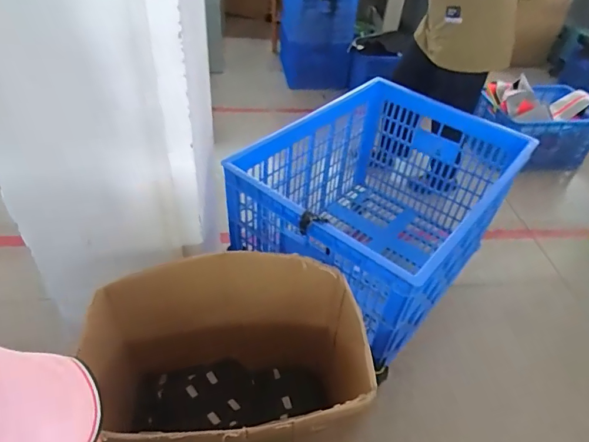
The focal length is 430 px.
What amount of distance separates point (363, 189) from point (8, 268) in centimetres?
150.8

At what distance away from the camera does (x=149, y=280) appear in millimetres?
983

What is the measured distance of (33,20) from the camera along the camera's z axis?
0.935 meters

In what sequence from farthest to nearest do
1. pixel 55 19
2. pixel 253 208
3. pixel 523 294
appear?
pixel 523 294
pixel 253 208
pixel 55 19

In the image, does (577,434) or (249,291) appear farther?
(577,434)

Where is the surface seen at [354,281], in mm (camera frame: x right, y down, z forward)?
(154, 156, 1103)

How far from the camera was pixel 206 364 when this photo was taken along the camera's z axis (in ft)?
4.203

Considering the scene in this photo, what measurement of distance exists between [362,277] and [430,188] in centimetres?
92.1

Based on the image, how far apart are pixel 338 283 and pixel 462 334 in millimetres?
1016

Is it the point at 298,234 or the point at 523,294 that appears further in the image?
the point at 523,294

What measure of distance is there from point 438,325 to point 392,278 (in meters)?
0.893

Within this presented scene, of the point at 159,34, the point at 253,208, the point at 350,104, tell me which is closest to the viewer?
the point at 159,34

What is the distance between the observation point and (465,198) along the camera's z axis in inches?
69.13

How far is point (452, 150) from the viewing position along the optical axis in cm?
169.2

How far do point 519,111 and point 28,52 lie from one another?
2422 mm

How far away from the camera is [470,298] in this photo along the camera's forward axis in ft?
5.955

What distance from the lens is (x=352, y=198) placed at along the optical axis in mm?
2034

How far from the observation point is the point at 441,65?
1880mm

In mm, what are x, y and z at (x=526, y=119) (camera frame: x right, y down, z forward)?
(1325, -578, 2436)

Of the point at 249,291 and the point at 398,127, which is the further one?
the point at 398,127

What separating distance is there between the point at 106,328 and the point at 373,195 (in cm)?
133.5

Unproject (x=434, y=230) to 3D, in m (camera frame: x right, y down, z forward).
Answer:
(0.616, 0.040, 1.877)

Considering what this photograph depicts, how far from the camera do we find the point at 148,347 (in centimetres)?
115.2
